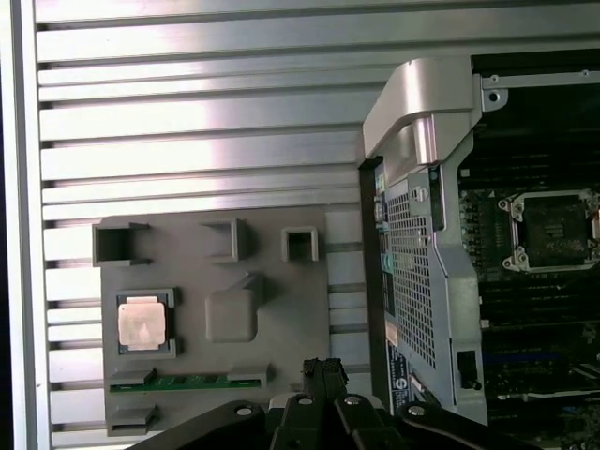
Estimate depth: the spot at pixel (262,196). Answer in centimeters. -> Approximately 36.8 cm.
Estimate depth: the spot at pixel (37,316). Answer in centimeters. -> Approximately 36.4 cm.
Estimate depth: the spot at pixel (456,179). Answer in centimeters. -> Approximately 21.3 cm.
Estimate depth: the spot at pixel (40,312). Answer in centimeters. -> Approximately 36.4 cm.
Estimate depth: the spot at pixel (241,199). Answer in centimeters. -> Approximately 36.7 cm.
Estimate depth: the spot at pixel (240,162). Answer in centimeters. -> Approximately 36.8 cm.
